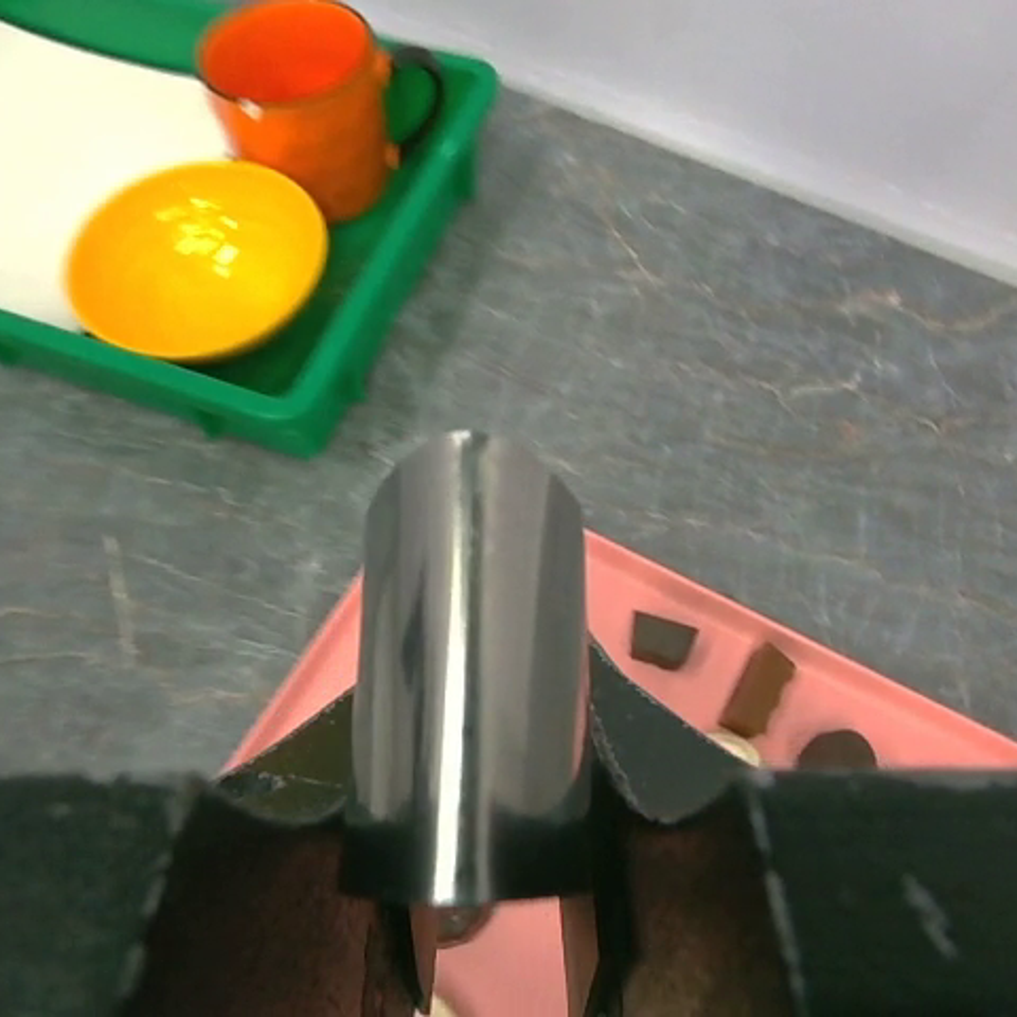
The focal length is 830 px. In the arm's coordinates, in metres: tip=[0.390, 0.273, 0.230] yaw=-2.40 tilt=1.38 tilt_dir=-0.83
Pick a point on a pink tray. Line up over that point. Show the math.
Pink tray: at (505, 973)
Going straight down, the gripper lands at: (510, 820)
Offset right in the image ≈ -0.003 m
Offset up in the image ≈ -0.055 m
Image right, in the arm's axes = (cos(yaw), sin(yaw)) = (cos(-2.40), sin(-2.40)) = (-0.737, -0.675)
Image up, in the arm's axes = (-sin(yaw), cos(yaw)) = (0.675, -0.737)
Move = offset right · image right + offset up · image up = -0.003 · (-0.737, -0.675) + (-0.055) · (0.675, -0.737) = (-0.035, 0.043) m
Goal = tip + move = (0.390, 0.273) + (-0.035, 0.043) = (0.355, 0.316) m
Distance to move = √((-0.035)² + 0.043²) = 0.055 m
Lined up before the move (within 0.02 m)? 0.055 ≥ 0.02, so no
